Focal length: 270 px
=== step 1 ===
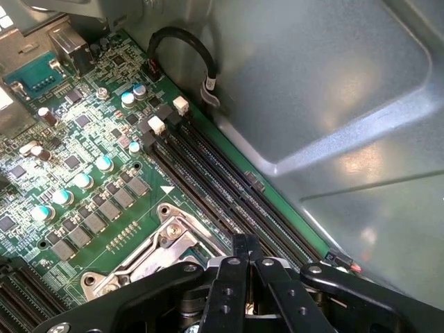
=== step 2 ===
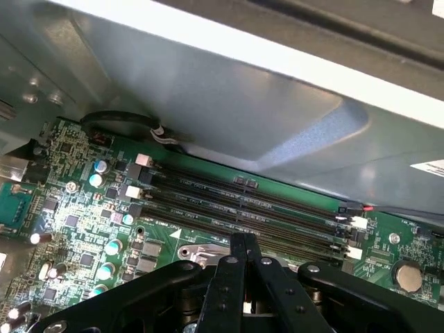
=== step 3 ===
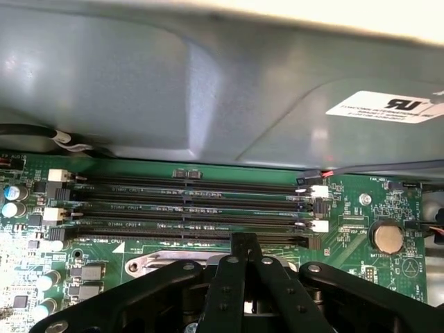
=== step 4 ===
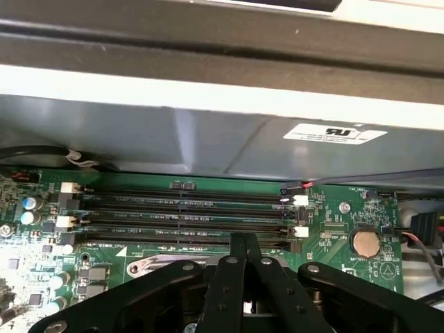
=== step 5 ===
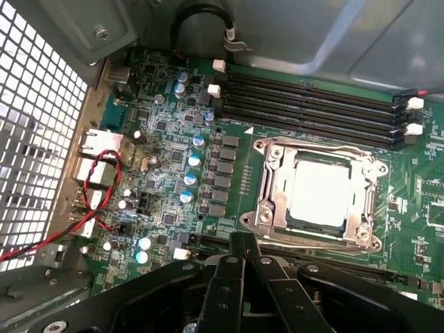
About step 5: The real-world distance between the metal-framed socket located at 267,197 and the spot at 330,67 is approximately 10.7 cm.
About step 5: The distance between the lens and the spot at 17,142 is 12.3 cm.
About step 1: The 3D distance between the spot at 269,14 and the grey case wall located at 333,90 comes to 3.7 cm.
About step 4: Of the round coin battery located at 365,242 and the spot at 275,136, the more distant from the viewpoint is the round coin battery located at 365,242.
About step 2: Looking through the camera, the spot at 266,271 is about 10.1 cm away.
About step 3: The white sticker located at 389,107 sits 7.0 cm from the camera.
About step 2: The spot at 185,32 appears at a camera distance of 4.1 cm.
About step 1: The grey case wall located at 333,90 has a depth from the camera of 10.4 cm.
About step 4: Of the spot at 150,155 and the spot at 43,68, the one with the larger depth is the spot at 150,155.
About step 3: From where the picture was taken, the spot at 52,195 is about 15.2 cm away.
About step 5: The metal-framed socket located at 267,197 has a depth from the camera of 19.3 cm.
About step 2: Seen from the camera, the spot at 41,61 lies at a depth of 9.3 cm.
